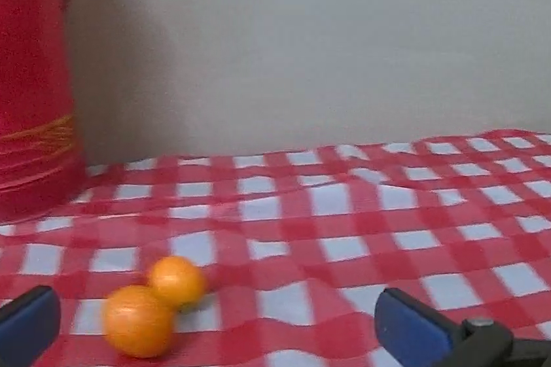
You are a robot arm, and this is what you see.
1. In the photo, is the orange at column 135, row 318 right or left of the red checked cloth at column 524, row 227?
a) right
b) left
b
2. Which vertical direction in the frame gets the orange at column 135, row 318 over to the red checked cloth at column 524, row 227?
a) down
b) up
b
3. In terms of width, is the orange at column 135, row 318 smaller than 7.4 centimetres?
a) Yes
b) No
a
